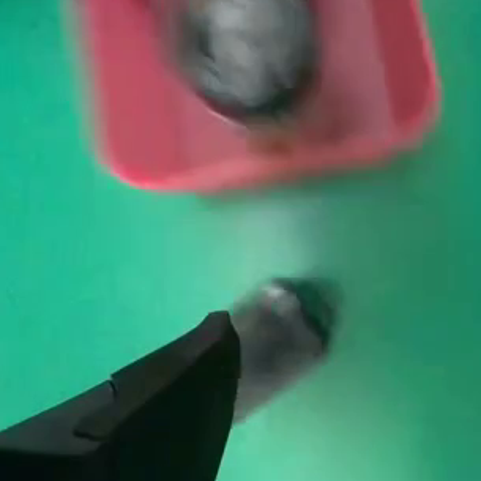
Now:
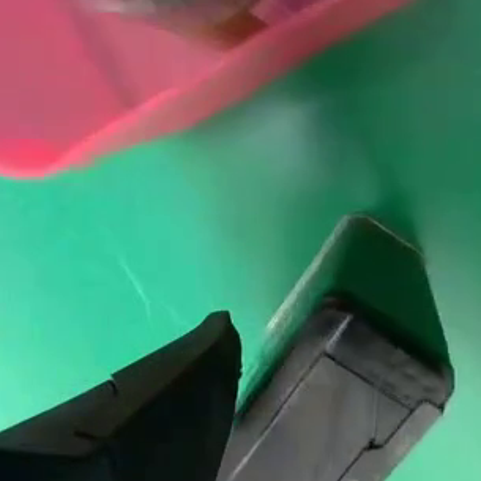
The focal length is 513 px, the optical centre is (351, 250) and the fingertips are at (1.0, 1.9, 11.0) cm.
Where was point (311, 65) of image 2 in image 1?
[311, 182]
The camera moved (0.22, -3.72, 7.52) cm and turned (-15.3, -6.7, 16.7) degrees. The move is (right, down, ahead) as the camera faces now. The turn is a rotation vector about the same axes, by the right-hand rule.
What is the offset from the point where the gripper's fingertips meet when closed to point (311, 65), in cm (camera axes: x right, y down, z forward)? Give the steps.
Match in image 1: (311, 182)
Lens distortion: small
With the camera's turn undone = (311, 182) rotated by (15.3, 6.7, -16.7) degrees = (330, 43)
Parallax in y = 43 − 65 = -22 px
Pixels from centre = 43 − 250 = -207 px
Depth = (focal length × move down − pixels from centre × move ahead) / parallax = (513 × (-3.72) − (-207) × 7.52) / (-22) = (-1908.36 − (-1556.64)) / (-22) = -351.72 / (-22) = 16.0 cm
Right of the camera = (x − centre x) × depth / focal length = (311 − 351) × 16.0 / 513 = -1.2 cm
Down from the camera = (y − centre y) × depth / focal length = (65 − 250) × 16.0 / 513 = -5.8 cm
From the fingertips = (right, down, depth) − fingertips = (-1.2, -5.8, 16.0) − (1.0, 1.9, 11.0) = (-2.2, -7.7, 5.0) cm
Between the fingers? no
